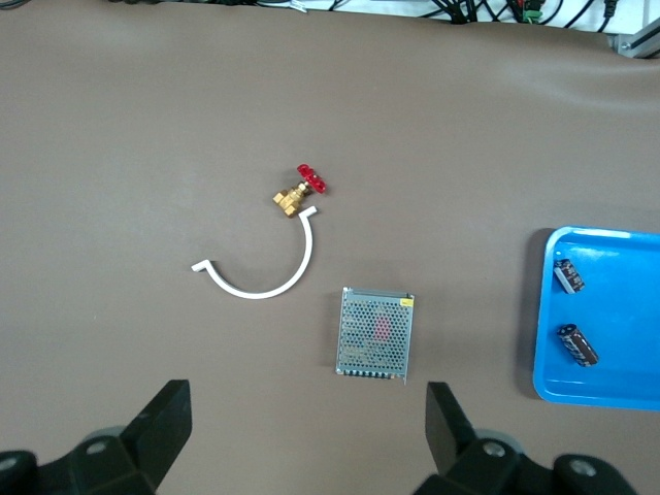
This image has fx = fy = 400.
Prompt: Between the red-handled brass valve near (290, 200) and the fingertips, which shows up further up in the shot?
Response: the red-handled brass valve near (290, 200)

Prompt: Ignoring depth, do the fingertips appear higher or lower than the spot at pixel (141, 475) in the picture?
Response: higher

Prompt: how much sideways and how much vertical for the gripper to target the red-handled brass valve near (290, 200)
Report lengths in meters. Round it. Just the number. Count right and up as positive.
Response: -0.05, 0.10

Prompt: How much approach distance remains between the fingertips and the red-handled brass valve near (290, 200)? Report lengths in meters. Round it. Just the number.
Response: 0.42

